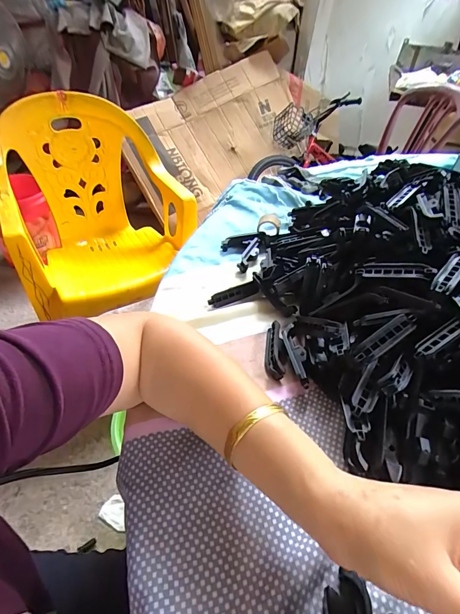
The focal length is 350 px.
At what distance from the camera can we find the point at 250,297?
1.439ft

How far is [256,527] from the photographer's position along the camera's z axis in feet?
0.83

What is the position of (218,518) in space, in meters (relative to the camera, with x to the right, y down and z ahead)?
(-0.009, 0.156, 0.257)

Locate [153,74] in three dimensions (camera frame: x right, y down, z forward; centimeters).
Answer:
(-50.2, -153.1, 229.6)

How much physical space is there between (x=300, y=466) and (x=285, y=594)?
0.09 m

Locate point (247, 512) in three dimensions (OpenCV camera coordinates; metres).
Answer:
(0.013, 0.154, 0.261)

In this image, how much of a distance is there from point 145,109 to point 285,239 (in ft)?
7.47

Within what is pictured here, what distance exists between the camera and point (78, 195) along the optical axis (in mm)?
1372

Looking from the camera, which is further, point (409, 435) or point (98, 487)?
point (98, 487)

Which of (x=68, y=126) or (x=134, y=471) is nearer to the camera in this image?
(x=134, y=471)

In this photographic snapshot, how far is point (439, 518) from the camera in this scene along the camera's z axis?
0.17 meters

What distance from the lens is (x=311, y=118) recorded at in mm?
2083

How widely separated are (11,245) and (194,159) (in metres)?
1.35

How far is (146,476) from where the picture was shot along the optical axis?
0.908 feet

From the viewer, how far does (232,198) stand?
0.64m

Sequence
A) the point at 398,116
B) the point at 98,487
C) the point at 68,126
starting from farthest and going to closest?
the point at 398,116 → the point at 68,126 → the point at 98,487

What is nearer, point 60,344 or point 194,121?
point 60,344

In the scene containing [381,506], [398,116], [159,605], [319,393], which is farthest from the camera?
[398,116]

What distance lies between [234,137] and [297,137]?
385 millimetres

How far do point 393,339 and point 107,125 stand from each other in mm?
1348

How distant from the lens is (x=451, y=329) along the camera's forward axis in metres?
0.30

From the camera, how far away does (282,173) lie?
709 mm

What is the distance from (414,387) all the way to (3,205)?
4.009ft
